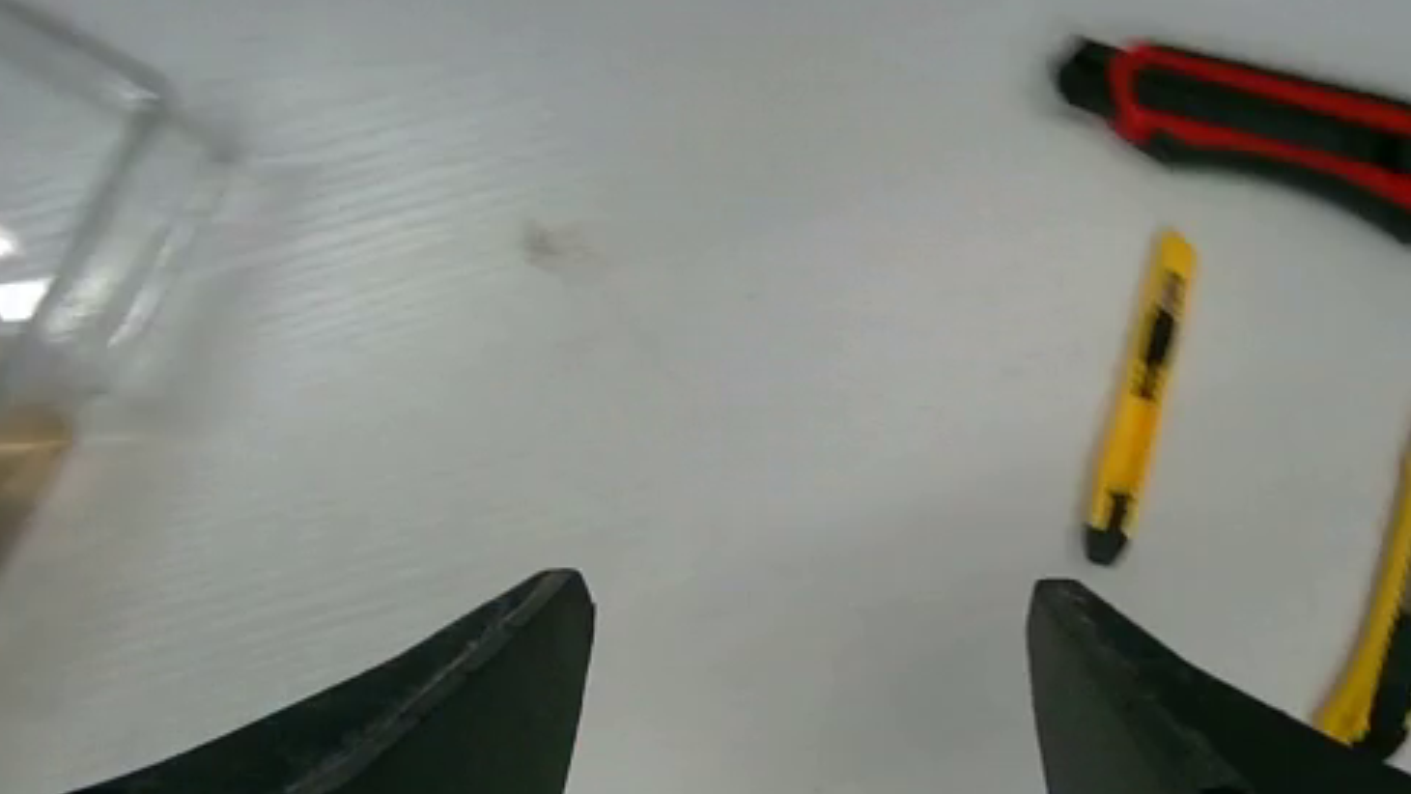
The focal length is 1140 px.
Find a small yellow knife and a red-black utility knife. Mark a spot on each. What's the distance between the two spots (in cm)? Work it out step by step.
Small yellow knife: pixel (1366, 711), depth ≈ 36.0 cm
Red-black utility knife: pixel (1377, 155), depth ≈ 34.1 cm
Difference across the image ≈ 17.3 cm
Depth difference = 36.0 − 34.1 = 1.9 cm
Straight-line distance = √(difference across the image² + depth difference²) = √(17.3² + 1.9²) = 17.4 cm
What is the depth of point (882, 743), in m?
0.334
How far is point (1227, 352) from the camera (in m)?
0.350
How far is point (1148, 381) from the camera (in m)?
0.342
